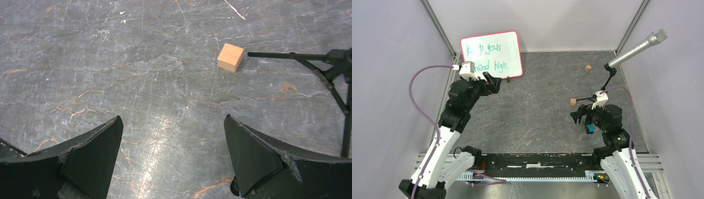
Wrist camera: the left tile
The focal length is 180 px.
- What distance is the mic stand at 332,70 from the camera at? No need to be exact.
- 22 centimeters.
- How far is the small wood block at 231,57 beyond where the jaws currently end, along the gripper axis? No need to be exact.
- 14 centimeters.
